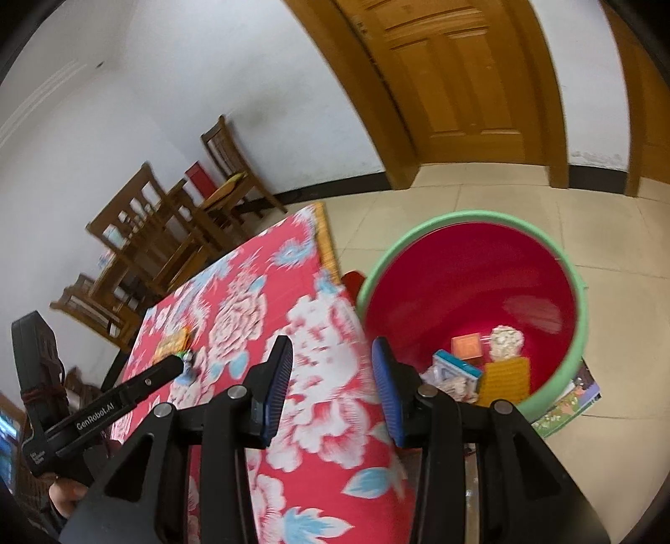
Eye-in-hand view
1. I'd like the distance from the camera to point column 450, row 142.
Close to 1198 mm.
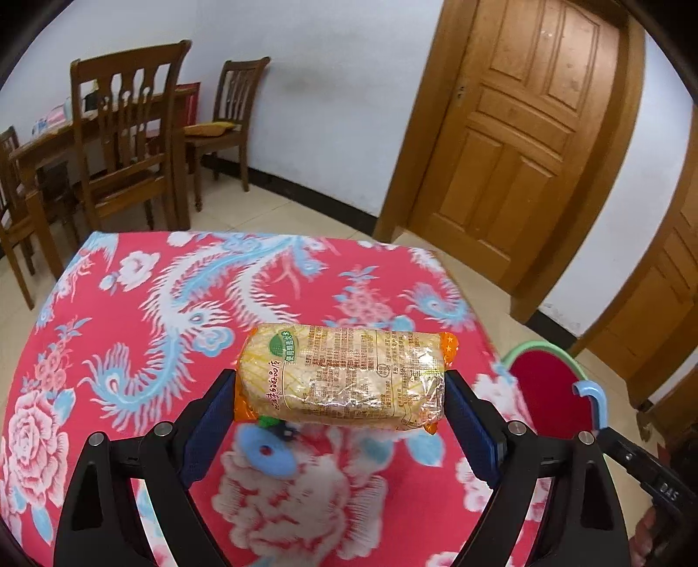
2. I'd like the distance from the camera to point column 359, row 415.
Close to 97 mm.
